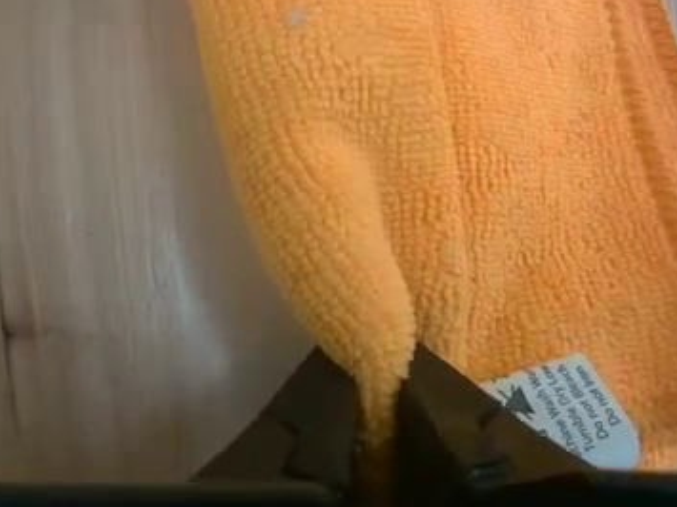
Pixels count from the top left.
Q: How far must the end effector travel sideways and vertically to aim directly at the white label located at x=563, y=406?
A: Right: 1.6 inches / down: 0.5 inches.
